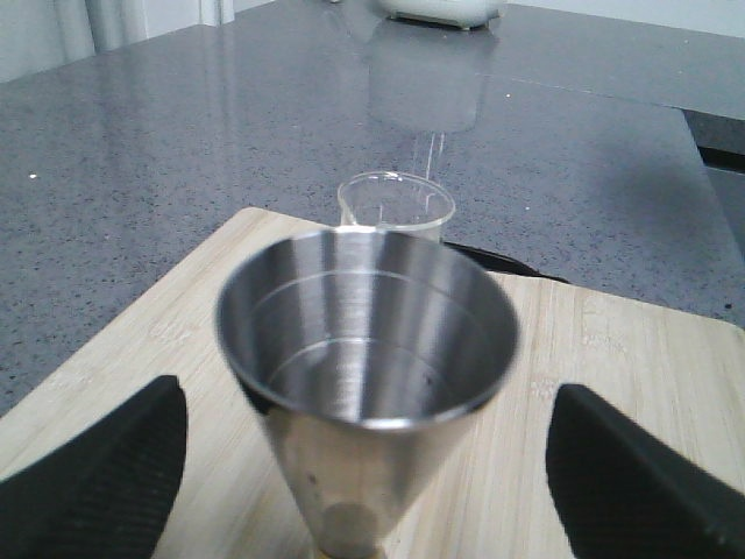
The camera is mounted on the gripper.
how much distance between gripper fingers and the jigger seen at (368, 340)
1.6 centimeters.
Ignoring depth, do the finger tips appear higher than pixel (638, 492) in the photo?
Yes.
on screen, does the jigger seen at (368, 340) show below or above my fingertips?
Above.
